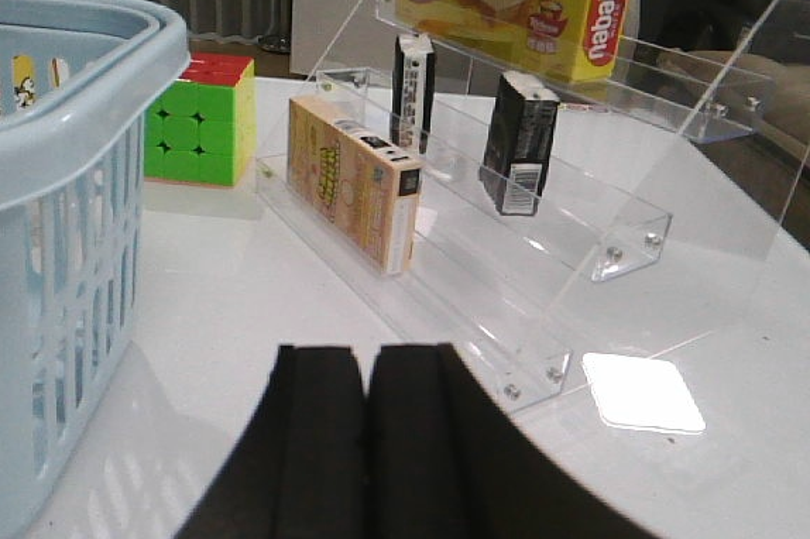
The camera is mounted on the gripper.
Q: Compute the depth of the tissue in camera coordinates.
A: 397 millimetres
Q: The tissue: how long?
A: 81 millimetres
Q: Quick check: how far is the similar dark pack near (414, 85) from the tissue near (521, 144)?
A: 108 millimetres
